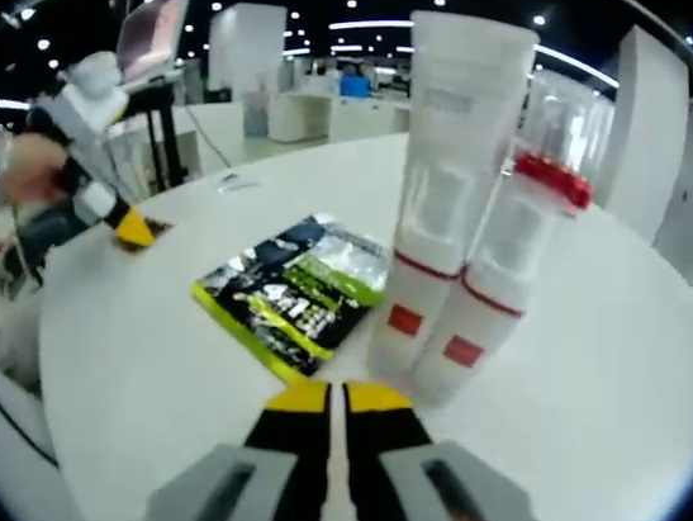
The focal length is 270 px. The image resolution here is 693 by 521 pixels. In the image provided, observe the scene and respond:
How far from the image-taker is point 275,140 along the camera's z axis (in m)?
3.378

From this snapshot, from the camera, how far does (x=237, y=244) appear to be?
235 millimetres

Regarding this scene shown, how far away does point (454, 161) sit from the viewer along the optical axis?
104mm

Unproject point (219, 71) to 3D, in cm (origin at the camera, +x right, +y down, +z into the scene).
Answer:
(-196.0, -299.2, 304.1)

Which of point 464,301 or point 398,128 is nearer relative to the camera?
point 464,301

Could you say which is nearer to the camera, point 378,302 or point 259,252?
point 378,302

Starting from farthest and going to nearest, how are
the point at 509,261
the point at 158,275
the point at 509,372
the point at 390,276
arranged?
the point at 158,275
the point at 509,372
the point at 390,276
the point at 509,261

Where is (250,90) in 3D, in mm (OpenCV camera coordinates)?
(-1482, -2671, 3342)

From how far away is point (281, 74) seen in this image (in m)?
3.375

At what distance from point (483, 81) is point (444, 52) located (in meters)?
0.023

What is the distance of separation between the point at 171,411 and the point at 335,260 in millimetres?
168

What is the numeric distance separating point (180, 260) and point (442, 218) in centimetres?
22.2

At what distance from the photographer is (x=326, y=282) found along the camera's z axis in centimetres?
20.1

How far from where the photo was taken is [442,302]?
0.100m

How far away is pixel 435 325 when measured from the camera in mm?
107

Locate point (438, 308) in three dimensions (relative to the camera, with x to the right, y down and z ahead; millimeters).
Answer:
(37, 19, 102)

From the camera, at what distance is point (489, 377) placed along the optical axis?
0.145 metres

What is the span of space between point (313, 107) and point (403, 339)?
3.759 m

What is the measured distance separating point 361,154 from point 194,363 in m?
0.489

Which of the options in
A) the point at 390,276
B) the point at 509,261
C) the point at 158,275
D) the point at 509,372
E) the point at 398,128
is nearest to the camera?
the point at 509,261

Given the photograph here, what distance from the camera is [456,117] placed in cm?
9.7

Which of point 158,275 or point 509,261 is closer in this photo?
point 509,261

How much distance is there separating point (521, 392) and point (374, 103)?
2.716 metres
